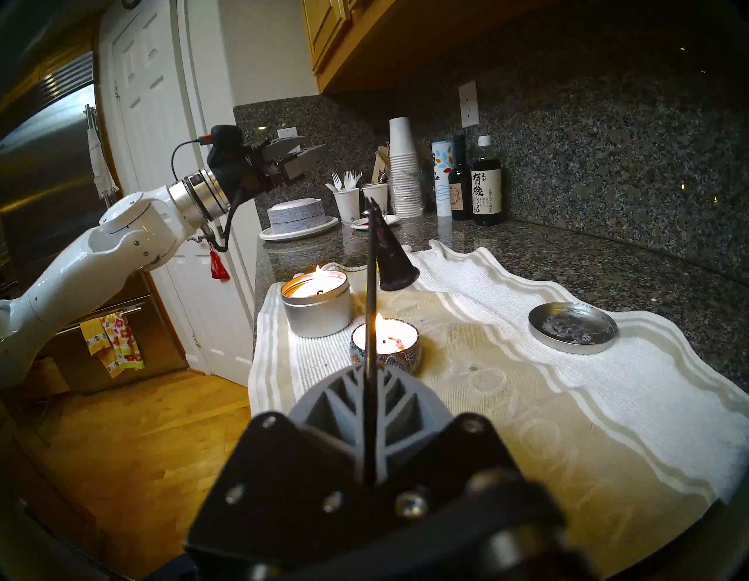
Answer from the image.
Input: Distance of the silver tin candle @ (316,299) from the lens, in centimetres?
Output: Around 30.0 centimetres
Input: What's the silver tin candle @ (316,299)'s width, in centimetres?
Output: Around 7.5 centimetres
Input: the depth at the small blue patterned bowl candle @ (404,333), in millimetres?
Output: Around 257 millimetres
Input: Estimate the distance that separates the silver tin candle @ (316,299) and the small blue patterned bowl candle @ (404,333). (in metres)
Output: Around 0.103 metres
